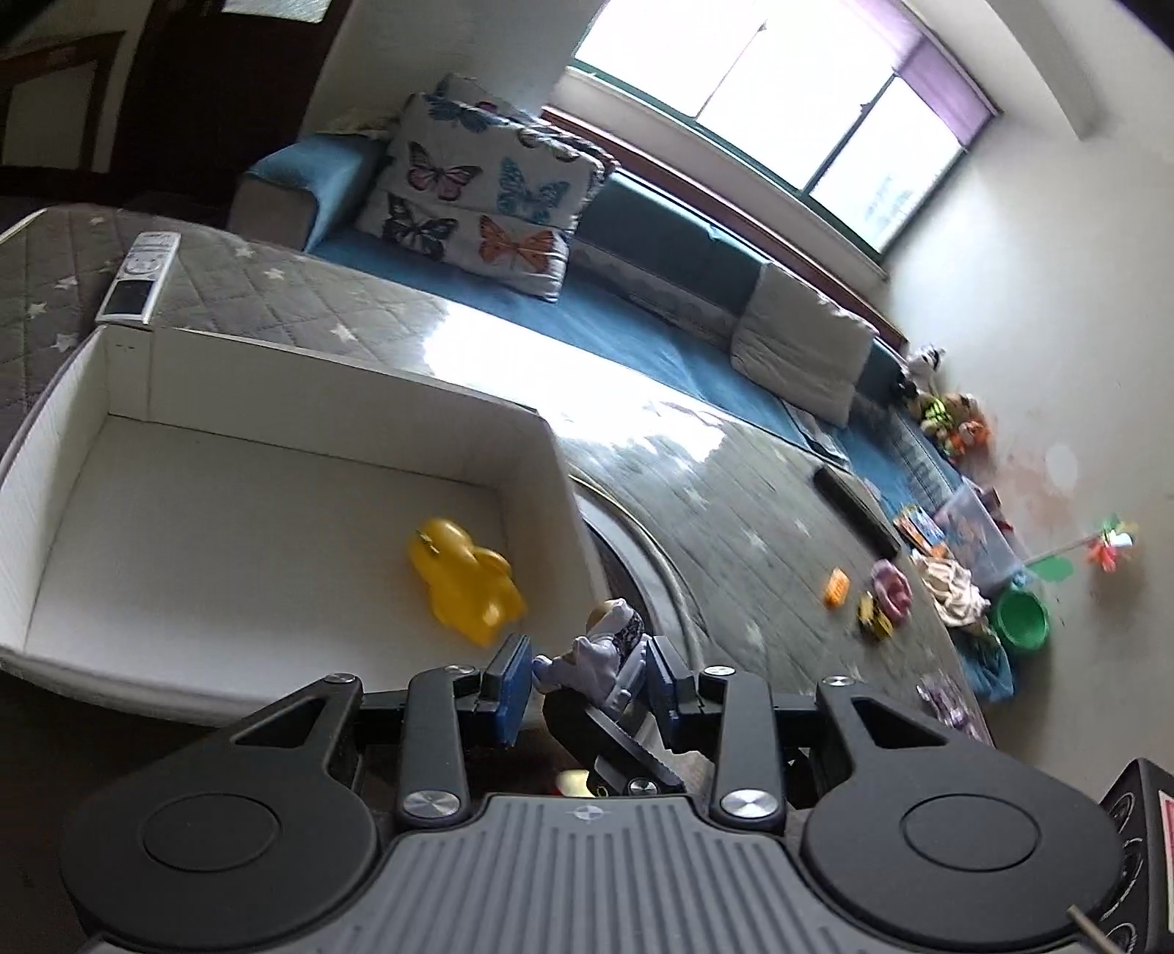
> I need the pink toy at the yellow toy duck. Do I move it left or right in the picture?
left
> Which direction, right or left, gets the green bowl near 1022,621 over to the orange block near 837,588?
left
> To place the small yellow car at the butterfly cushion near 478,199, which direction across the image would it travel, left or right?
left
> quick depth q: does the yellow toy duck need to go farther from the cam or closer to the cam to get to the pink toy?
farther
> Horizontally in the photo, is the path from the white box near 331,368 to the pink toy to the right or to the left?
right
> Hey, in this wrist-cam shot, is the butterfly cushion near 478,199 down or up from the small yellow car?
up
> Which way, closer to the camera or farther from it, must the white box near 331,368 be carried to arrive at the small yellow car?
farther
